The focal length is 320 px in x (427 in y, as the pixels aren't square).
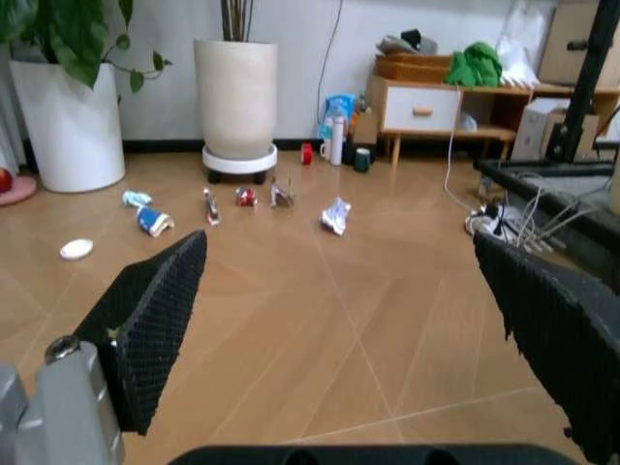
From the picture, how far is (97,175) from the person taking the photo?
4.612 feet

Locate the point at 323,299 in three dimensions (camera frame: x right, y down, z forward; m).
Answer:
(0.051, 0.151, 0.936)

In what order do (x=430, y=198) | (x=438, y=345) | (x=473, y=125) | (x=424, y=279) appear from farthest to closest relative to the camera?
(x=473, y=125), (x=430, y=198), (x=424, y=279), (x=438, y=345)

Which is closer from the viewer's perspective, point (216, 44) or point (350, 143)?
point (216, 44)

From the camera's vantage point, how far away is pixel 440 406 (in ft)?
2.265

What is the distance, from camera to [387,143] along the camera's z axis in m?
2.173

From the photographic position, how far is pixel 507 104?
2.165 metres

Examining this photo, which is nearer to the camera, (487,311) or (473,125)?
(487,311)

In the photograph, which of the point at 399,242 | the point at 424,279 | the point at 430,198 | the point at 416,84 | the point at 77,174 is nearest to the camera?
the point at 424,279

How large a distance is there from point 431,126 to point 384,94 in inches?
13.70

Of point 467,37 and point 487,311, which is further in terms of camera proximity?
point 467,37

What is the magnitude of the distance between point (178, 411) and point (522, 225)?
1.419 meters

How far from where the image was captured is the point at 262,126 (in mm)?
1503

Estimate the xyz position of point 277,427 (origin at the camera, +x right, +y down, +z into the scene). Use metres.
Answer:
(-0.058, 0.297, 0.625)

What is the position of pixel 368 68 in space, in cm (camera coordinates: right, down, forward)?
(41.5, -82.0, 205.5)

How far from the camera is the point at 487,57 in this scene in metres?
1.937

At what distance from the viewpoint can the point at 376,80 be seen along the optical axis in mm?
1934

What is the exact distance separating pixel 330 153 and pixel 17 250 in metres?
1.486

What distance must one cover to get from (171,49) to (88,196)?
2.611ft

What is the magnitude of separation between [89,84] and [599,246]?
6.574 feet

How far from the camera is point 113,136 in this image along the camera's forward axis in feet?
4.775

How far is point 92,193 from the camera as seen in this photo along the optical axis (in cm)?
138.7

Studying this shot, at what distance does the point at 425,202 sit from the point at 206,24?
1421 millimetres
